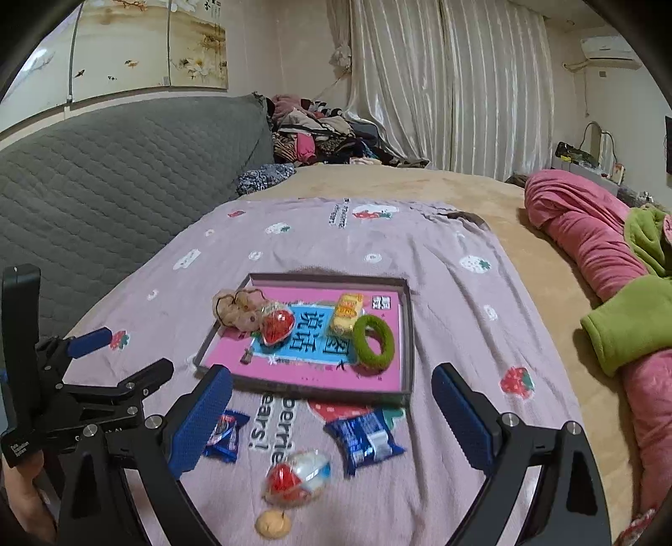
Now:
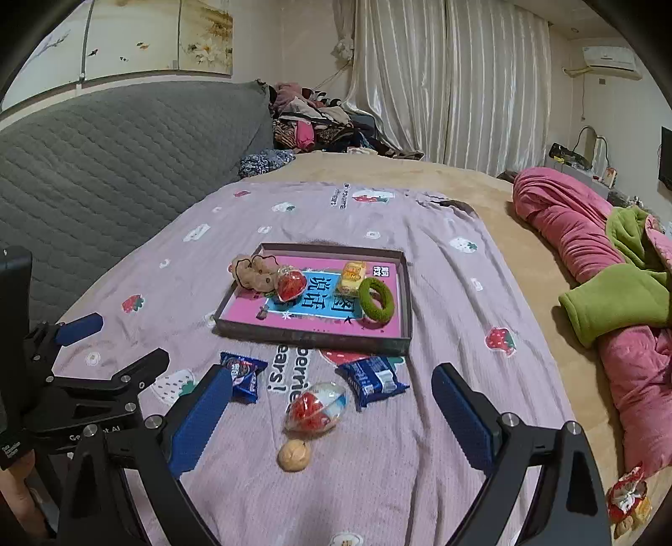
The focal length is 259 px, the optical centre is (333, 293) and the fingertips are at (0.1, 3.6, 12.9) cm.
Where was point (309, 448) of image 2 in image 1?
[288, 519]
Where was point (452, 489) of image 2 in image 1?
out of view
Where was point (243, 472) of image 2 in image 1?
[222, 534]
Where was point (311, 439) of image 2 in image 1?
[292, 508]
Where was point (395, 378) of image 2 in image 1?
[392, 439]
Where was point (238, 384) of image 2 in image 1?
[216, 442]
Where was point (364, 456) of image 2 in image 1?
[350, 528]
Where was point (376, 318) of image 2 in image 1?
[372, 365]
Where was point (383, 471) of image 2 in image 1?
[371, 543]
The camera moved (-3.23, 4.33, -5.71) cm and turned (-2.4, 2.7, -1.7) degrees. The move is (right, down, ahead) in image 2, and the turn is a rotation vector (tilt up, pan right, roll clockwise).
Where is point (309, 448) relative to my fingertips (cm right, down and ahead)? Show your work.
In image 1: (288, 519)
Lens distortion: too large to triangulate
Depth: about 23.9 cm
Right of the camera: about -2.6 cm
Down from the camera: about 16.5 cm
From the fingertips = (right, down, depth) - fingertips = (-2.6, 16.5, 23.9) - (0.1, 3.6, 12.9) = (-2.7, 12.9, 11.0) cm
Between the fingers? no
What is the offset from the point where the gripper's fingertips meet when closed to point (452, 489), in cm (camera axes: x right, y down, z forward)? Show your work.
In image 1: out of view, so can't triangulate
Depth: about 19.3 cm
Right of the camera: about 12.7 cm
Down from the camera: about 20.9 cm
From the fingertips = (right, down, depth) - fingertips = (12.7, 20.9, 19.3) - (0.1, 3.6, 12.9) = (12.6, 17.3, 6.4) cm
Between the fingers? no
